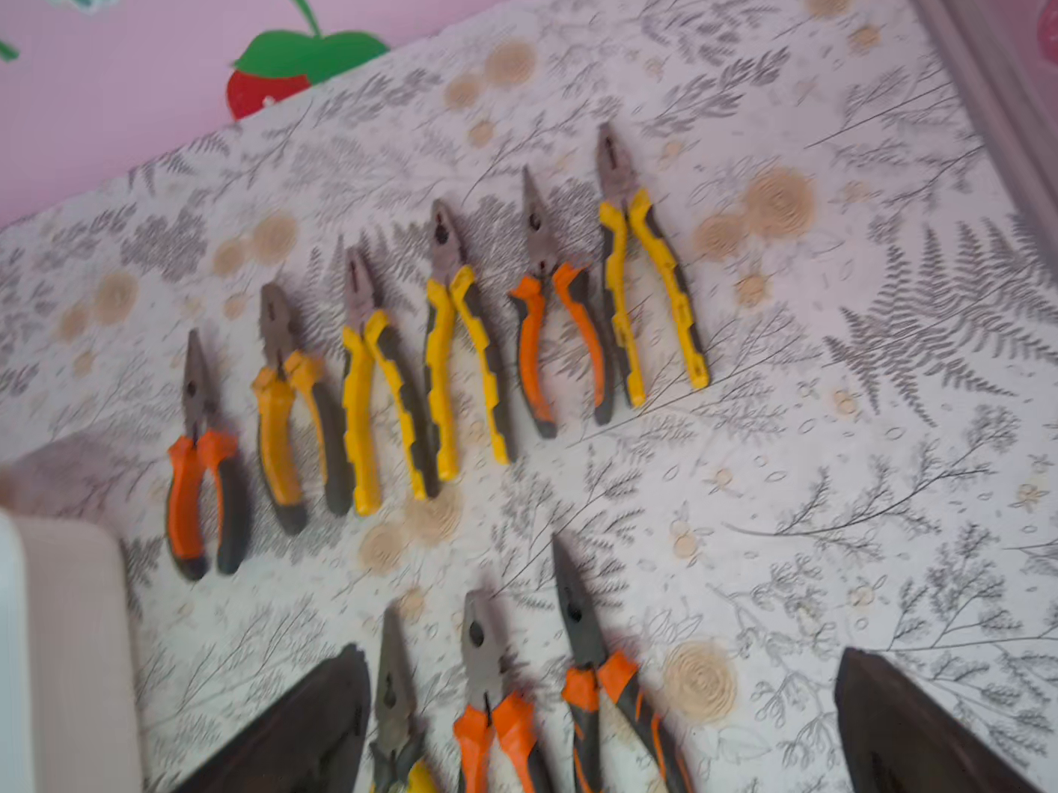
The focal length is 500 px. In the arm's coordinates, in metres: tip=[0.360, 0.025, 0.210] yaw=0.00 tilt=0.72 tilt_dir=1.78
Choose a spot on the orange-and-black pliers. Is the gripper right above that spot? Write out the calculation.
Orange-and-black pliers: pixel (608, 669)
Going straight down, the gripper lands at: (659, 588)
Gap right in the image ≈ -0.026 m
Gap up in the image ≈ -0.037 m
Image right, in the arm's axes = (cos(yaw), sin(yaw)) = (cos(0.00), sin(0.00)) = (1.000, 0.000)
Image up, in the arm's axes = (-sin(yaw), cos(yaw)) = (0.000, 1.000)
Move = gap right × image right + gap up × image up = -0.026 × (1.000, 0.000) + (-0.037) × (0.000, 1.000) = (-0.026, -0.037) m
Target = tip + move = (0.360, 0.025) + (-0.026, -0.037) = (0.334, -0.012) m
Length of the move = √((-0.026)² + (-0.037)²) = 0.045 m
Lined up (within 0.02 m)? 0.045 ≥ 0.02, so no
